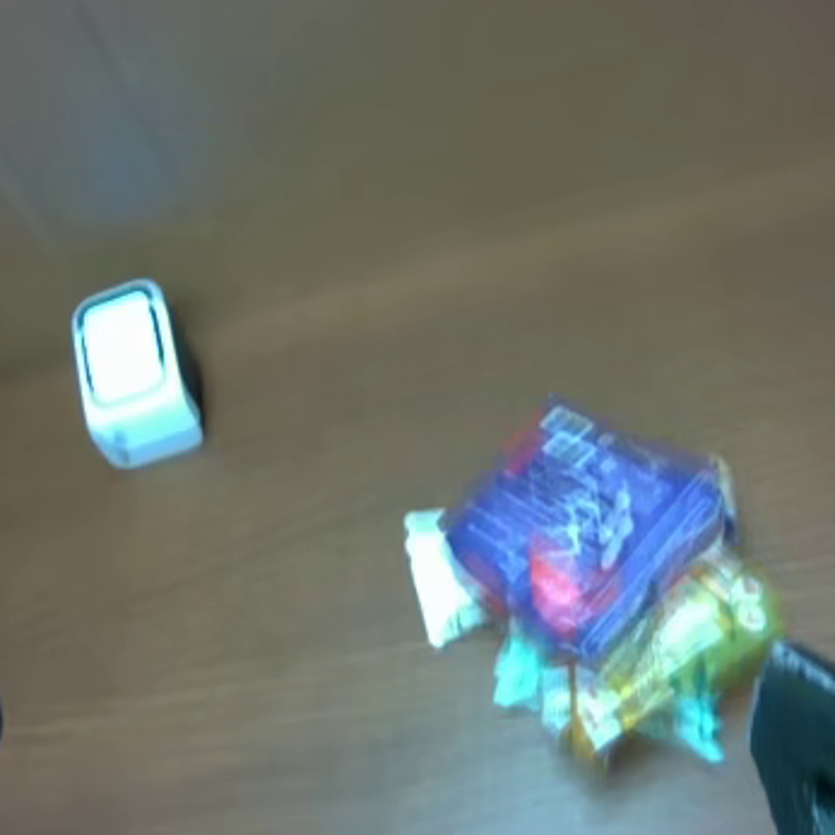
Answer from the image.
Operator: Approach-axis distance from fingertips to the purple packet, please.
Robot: 30 centimetres
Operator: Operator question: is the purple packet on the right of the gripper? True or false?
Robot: true
